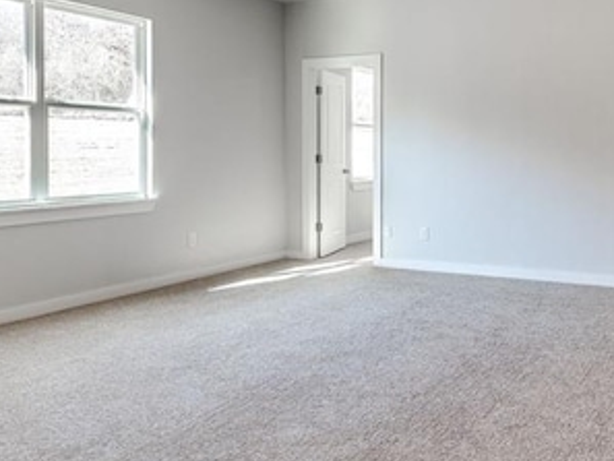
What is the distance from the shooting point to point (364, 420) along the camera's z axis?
2.84 meters

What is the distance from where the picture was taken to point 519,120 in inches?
210

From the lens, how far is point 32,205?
190 inches

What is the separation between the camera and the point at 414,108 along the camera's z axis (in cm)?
593

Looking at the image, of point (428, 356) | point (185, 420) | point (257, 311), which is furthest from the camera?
point (257, 311)

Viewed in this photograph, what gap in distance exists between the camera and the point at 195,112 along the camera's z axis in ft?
19.4

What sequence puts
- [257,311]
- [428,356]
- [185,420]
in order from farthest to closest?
[257,311] > [428,356] > [185,420]

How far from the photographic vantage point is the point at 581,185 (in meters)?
5.08

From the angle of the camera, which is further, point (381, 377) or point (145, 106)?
point (145, 106)

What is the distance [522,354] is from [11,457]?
2.44 metres

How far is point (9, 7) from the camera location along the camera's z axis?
15.3ft

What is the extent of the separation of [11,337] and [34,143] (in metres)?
1.33

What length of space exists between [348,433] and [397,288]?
2.66 metres

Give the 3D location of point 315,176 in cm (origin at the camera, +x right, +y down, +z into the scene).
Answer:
(12, -58, 686)

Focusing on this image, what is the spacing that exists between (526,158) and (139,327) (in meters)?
3.32

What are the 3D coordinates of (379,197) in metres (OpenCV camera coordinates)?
(0.73, -0.33, 6.27)

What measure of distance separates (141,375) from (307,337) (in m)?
0.98

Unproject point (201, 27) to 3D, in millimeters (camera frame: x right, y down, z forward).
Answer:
(-911, -1834, 5901)

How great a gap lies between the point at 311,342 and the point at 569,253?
255 centimetres

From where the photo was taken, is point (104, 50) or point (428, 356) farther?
point (104, 50)

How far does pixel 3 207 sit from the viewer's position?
15.4 feet

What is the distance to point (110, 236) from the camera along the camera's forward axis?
17.6ft
